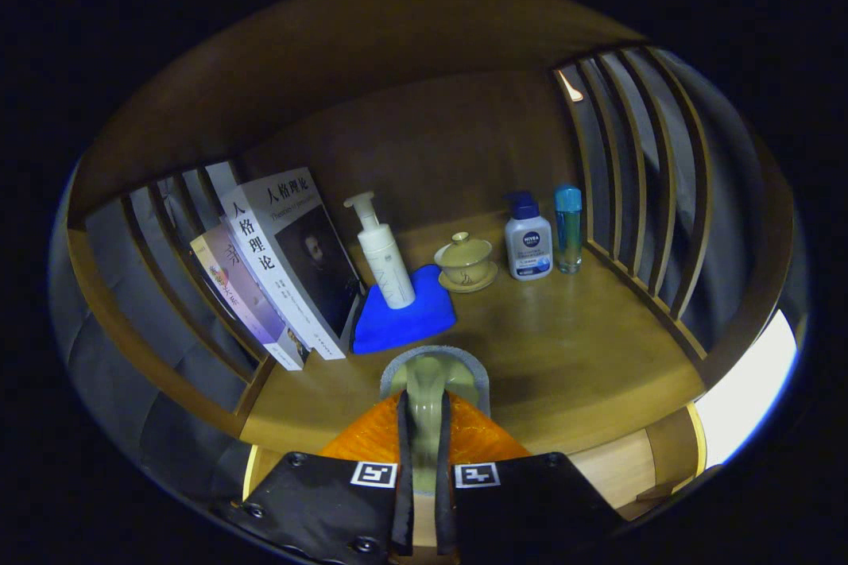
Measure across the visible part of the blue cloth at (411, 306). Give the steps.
Real size ≈ 13.1 cm
Edges: (355, 327), (447, 293)
Size in pixels = √((447 - 355)² + (327 - 293)²) = 98 px
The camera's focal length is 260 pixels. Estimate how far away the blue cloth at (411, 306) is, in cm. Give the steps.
Depth = focal length · real size / size in pixels = 260 · 13.1 / 98 = 34.8 cm
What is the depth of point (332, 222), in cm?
38.4
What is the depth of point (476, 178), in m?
0.343
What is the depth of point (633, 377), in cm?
18.1
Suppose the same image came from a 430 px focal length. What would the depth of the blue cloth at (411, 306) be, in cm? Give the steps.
Depth = focal length · real size / size in pixels = 430 · 13.1 / 98 = 57.5 cm
